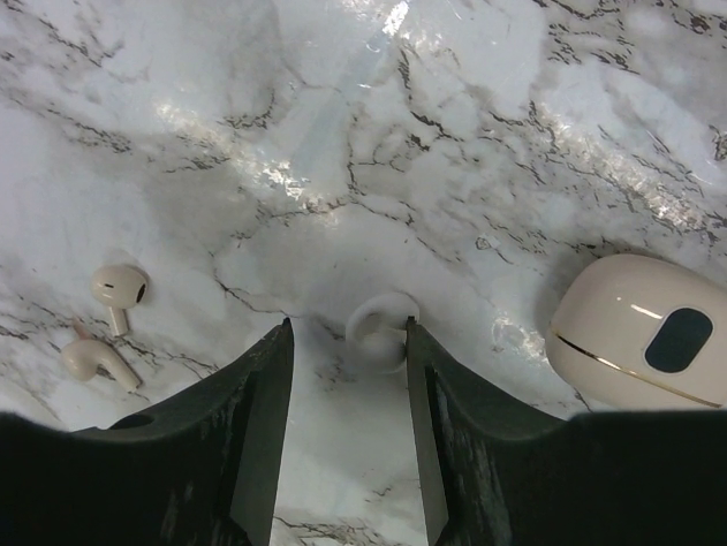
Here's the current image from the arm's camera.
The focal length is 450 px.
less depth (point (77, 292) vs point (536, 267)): Point (536, 267)
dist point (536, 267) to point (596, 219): 2.3 centimeters
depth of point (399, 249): 14.9 centimeters
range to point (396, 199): 14.4 centimeters
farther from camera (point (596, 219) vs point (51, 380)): Point (51, 380)
